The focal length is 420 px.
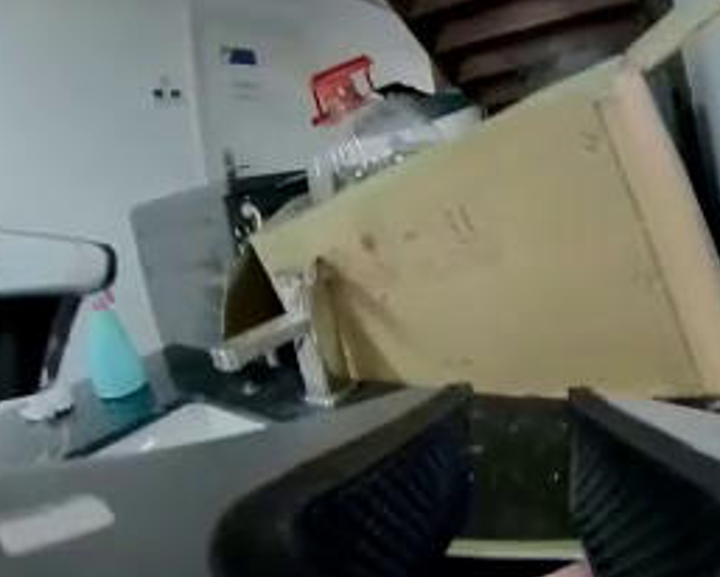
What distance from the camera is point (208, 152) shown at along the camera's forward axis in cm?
256.1

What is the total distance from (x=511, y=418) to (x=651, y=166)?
268 millimetres

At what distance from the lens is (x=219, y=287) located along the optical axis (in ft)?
3.095

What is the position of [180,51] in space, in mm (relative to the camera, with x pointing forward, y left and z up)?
(2347, 1145, 1305)

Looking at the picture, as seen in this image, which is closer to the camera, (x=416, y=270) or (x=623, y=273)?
(x=623, y=273)

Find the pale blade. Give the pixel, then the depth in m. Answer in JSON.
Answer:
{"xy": [514, 550], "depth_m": 0.250}

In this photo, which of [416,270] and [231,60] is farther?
[231,60]

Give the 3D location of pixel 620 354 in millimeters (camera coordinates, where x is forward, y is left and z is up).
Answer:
(327, -219, -68)

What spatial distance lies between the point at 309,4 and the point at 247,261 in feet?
10.036

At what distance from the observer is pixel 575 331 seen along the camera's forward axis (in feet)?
1.129

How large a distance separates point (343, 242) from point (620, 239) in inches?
11.65

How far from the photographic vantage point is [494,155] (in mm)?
310

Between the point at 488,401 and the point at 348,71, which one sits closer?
the point at 488,401

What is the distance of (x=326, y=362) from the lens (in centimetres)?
52.4

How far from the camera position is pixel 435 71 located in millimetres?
2221

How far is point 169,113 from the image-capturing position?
2.368m

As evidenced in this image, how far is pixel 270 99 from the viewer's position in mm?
2822

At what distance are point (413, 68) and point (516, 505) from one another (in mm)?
3900
